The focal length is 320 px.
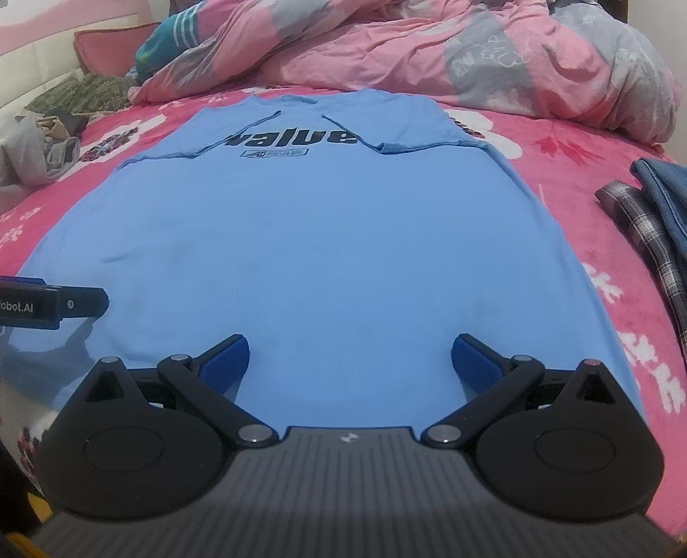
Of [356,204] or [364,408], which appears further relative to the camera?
[356,204]

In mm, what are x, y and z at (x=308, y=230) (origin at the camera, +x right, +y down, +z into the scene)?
(-27, -25, 215)

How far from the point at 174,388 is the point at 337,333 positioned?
0.089 meters

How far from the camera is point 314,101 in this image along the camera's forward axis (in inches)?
18.27

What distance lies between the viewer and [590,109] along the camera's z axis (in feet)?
1.334

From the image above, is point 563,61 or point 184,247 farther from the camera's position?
point 563,61

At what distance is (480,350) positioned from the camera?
0.363ft

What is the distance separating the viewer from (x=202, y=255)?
7.84 inches

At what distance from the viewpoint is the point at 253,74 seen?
0.651 meters

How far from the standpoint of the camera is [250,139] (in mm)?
376

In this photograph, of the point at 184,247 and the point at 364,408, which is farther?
the point at 184,247

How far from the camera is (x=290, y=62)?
599 millimetres

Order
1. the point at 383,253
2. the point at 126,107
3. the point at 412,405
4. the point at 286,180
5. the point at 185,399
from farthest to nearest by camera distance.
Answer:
the point at 126,107
the point at 286,180
the point at 383,253
the point at 412,405
the point at 185,399

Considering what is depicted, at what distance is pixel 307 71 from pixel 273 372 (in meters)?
0.634

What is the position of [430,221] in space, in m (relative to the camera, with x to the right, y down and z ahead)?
(0.058, -0.032, 0.217)

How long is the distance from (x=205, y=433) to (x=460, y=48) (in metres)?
0.628

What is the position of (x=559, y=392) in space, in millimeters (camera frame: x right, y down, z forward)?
(64, 38, 76)

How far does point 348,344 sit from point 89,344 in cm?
15.6

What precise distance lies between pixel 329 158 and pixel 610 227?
0.280 m

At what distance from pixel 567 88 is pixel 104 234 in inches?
27.37

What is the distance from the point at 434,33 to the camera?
0.512 metres

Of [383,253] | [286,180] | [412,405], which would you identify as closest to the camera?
[412,405]

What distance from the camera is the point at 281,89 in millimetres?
625
